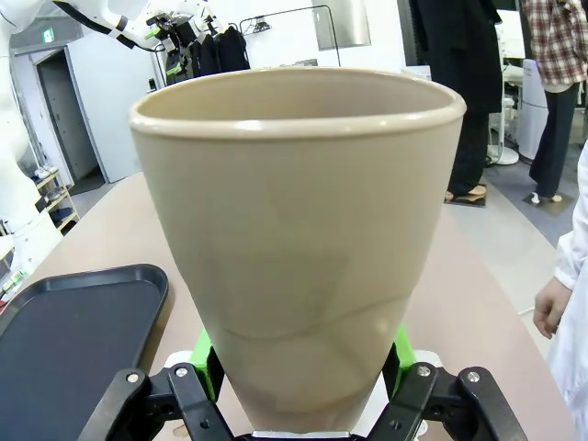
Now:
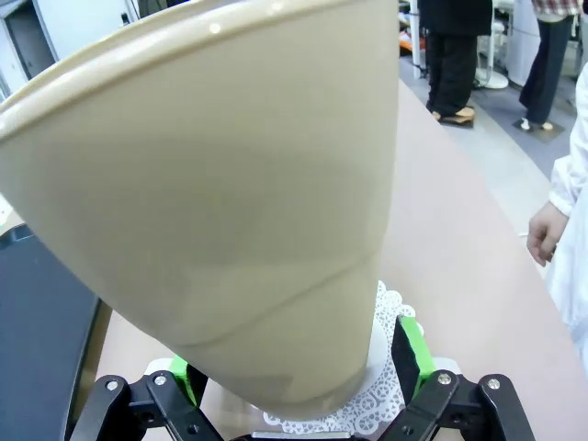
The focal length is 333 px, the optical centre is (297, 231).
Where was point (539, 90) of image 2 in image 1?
[549, 162]
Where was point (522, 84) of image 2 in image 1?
[532, 157]
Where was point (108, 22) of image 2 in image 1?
[137, 86]
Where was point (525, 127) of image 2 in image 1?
[536, 201]
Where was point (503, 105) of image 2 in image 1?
[514, 180]
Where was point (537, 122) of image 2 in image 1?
[547, 195]
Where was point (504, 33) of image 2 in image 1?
[514, 107]
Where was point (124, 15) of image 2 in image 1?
[151, 80]
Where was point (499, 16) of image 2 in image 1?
[509, 89]
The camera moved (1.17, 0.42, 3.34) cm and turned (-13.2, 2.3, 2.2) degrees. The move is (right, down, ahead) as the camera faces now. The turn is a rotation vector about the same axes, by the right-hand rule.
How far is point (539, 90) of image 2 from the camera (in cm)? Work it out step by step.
Match in image 1: (549, 162)
Lens distortion: too large to triangulate
Estimated depth ≈ 144.0 cm
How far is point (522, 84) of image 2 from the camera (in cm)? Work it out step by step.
Match in image 1: (532, 157)
Lens distortion: too large to triangulate
Estimated depth ≈ 204.8 cm
